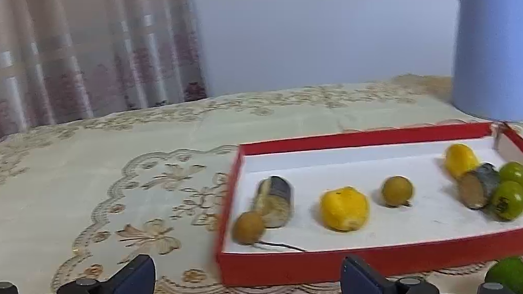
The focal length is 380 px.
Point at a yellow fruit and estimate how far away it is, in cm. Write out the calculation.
Pixel: (343, 209)
Opposite edges: (320, 215), (368, 204)
Span in pixels = sqrt((368 - 320)**2 + (215 - 204)**2) = 49 px
Real span ~ 4.3 cm
Depth = focal length * real span / span in pixels = 380 * 4.3 / 49 = 33.3 cm
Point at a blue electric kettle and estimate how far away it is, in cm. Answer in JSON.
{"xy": [500, 66], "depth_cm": 45.5}
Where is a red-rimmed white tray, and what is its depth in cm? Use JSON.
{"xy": [471, 239], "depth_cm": 23.8}
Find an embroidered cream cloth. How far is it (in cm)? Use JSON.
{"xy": [60, 204], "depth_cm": 42.9}
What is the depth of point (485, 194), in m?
0.296
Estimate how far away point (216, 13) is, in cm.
132.4
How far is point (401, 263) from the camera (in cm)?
25.5
